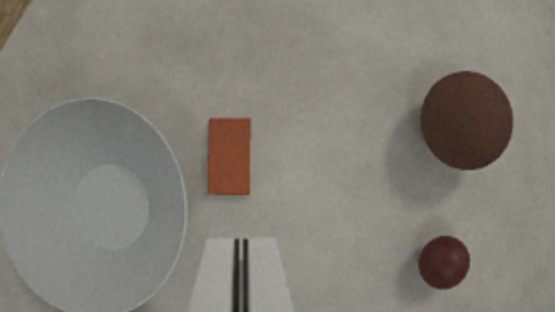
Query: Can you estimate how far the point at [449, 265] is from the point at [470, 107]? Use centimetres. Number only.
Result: 10.4
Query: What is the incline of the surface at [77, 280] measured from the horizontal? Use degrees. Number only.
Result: 52
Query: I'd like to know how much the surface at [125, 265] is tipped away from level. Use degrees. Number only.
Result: 50
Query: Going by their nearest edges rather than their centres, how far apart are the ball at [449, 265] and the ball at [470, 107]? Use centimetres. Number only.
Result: 4.8
